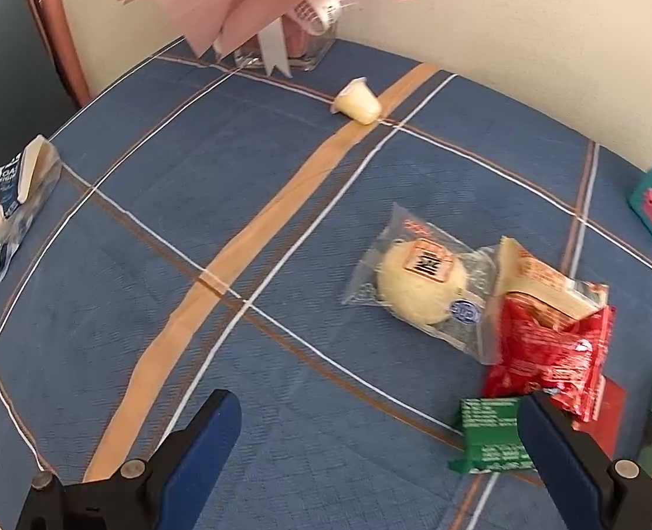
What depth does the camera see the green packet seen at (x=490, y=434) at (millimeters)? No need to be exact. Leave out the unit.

166

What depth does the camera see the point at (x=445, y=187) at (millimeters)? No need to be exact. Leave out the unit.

289

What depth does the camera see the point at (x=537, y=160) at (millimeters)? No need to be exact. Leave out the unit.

306

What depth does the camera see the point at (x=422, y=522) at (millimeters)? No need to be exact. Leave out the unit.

168

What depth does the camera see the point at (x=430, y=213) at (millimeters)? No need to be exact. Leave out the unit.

275

